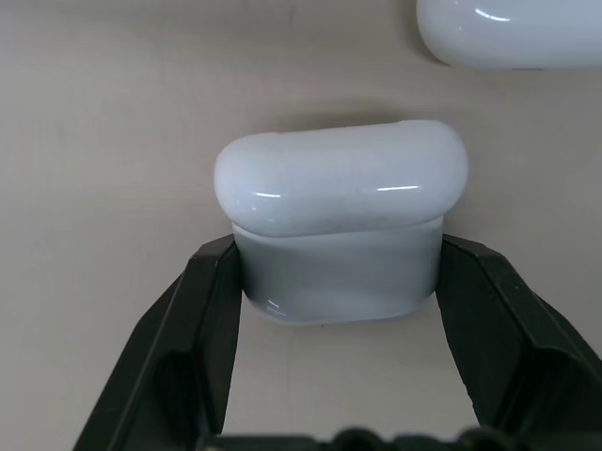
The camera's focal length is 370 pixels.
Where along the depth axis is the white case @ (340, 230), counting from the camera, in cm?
7.9 cm
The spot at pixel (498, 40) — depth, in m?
0.067 m
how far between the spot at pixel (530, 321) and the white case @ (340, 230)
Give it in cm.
3.8 cm
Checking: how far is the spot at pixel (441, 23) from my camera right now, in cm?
6.8 cm
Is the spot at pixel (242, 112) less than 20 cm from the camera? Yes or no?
yes
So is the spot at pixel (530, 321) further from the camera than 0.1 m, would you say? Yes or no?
no
